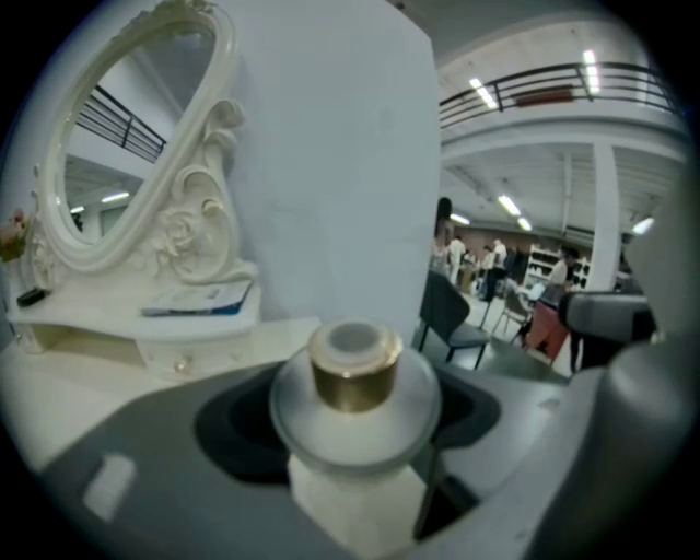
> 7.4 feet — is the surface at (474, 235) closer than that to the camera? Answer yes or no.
No
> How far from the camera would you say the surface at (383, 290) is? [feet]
~1.6 feet
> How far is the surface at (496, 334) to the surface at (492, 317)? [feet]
~1.3 feet
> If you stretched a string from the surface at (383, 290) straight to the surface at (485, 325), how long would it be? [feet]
~10.0 feet
